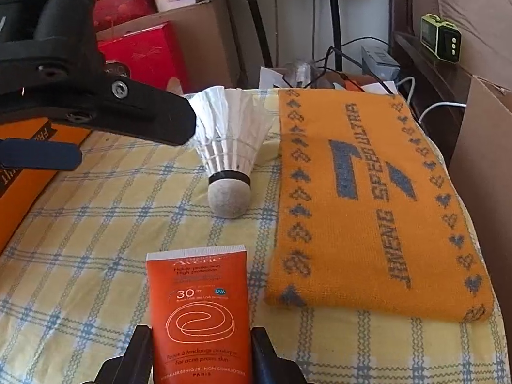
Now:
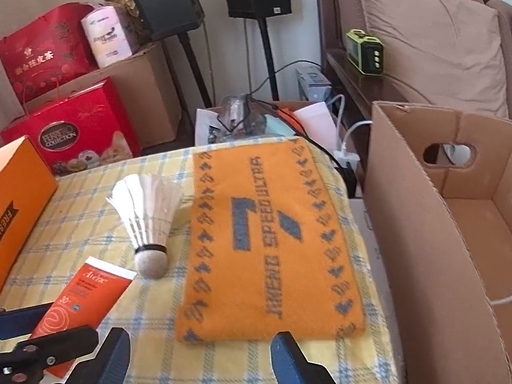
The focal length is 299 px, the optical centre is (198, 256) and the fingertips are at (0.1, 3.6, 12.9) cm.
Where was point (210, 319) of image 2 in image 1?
[319, 275]
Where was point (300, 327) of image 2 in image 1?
[429, 301]
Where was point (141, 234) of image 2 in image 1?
[222, 158]
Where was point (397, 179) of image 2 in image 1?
[501, 160]
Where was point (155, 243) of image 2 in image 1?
[239, 170]
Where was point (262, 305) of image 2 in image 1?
[382, 267]
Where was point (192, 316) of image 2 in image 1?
[294, 268]
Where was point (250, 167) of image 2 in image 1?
[345, 113]
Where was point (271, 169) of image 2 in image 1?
[370, 119]
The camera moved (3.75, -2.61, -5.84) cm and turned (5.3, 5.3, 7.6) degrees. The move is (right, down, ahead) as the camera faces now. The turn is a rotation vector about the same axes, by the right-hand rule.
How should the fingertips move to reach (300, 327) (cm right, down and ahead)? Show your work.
Same point in image 1: (429, 301)
Lens distortion: too large to triangulate
Depth by eye ≈ 17.1 cm
Right of the camera ≈ 6.2 cm
Down from the camera ≈ 4.3 cm
From the fingertips = (right, down, depth) - fingertips = (6.2, 4.3, 17.1) - (0.1, 3.6, 12.9) = (6.1, 0.7, 4.2) cm
Would the fingertips close on that exact spot? no
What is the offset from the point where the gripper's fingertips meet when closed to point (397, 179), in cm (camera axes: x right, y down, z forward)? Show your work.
Same point in image 1: (501, 160)
Lens distortion: too large to triangulate
Depth by eye ≈ 22.5 cm
Right of the camera ≈ 18.4 cm
Down from the camera ≈ -7.1 cm
From the fingertips = (right, down, depth) - fingertips = (18.4, -7.1, 22.5) - (0.1, 3.6, 12.9) = (18.3, -10.7, 9.6) cm
Would the fingertips close on that exact spot? no
